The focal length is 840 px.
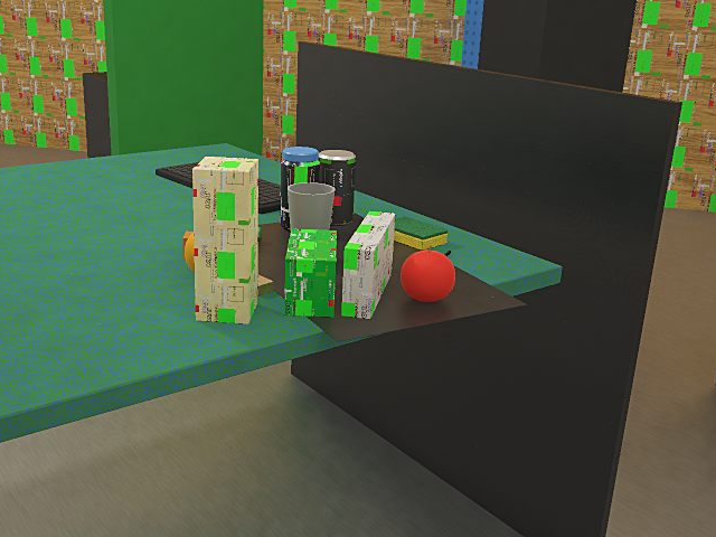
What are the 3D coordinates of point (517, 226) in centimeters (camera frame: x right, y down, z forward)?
(31.2, -8.2, 167.3)

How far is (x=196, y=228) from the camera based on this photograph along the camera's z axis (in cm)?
102.0

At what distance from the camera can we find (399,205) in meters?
1.941

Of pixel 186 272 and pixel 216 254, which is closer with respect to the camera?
pixel 216 254

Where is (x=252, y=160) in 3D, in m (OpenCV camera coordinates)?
(-0.132, -0.135, 1.048)

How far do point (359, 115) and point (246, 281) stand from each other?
1.039m

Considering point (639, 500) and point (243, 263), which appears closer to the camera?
point (243, 263)

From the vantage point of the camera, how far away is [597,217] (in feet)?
4.991

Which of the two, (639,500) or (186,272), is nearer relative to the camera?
(186,272)

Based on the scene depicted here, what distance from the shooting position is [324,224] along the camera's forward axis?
1257 mm

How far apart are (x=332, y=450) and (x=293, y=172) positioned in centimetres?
93.1

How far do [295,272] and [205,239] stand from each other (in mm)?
124

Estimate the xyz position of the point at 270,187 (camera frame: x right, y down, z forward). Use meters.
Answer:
(-0.171, -0.157, 1.633)

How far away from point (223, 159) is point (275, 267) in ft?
0.832

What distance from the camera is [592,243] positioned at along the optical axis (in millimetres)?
1541

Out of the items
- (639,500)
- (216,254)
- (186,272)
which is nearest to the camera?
(216,254)

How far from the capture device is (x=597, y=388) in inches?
62.58

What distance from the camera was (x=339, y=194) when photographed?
56.89 inches

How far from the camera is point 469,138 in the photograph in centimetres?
173.2

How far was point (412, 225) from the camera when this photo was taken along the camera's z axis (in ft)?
4.621

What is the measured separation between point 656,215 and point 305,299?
673mm

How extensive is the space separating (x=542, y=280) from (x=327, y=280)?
1.295 feet

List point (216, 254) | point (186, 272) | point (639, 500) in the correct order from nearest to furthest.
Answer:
1. point (216, 254)
2. point (186, 272)
3. point (639, 500)
